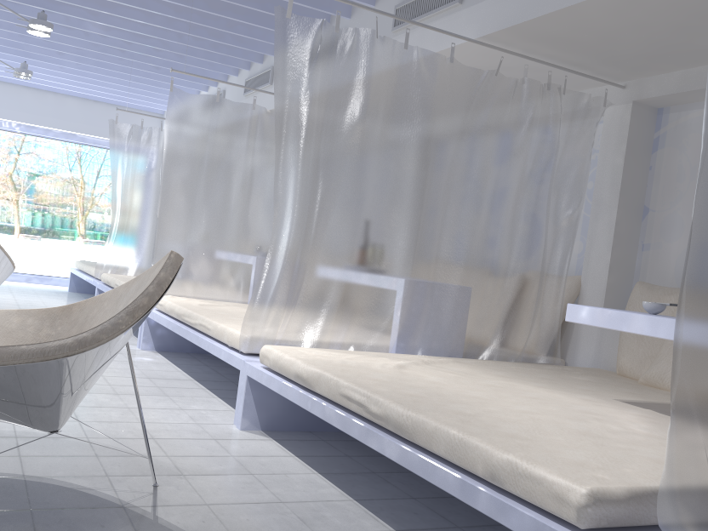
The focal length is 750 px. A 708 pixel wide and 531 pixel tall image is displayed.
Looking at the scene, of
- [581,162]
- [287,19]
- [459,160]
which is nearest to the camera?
[287,19]

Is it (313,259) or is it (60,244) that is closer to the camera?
(313,259)

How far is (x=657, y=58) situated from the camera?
379 centimetres

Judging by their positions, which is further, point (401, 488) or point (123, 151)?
point (123, 151)

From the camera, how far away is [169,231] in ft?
17.7

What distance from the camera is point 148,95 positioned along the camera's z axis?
9.08 meters

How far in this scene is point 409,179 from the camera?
3660 millimetres

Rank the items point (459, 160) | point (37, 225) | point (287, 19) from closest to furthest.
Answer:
1. point (287, 19)
2. point (459, 160)
3. point (37, 225)

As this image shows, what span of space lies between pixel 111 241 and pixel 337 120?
451 centimetres

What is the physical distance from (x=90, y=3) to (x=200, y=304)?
2.64 meters

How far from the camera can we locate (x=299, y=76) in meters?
3.38

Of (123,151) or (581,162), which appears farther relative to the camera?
(123,151)

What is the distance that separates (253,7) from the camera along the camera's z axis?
5272mm

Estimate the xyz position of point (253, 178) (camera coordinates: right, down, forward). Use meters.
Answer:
(-0.75, -0.65, 5.62)

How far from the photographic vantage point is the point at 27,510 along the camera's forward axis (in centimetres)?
206

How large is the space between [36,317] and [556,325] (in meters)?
2.71

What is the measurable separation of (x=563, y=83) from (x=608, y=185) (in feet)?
2.23

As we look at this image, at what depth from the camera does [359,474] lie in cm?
285

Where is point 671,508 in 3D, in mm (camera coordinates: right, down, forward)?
(580, 443, 1366)

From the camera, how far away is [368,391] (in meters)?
2.38

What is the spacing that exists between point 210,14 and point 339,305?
3308 millimetres

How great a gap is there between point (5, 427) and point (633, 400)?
2.42 meters

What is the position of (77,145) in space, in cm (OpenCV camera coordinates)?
(-417, -180, 1144)
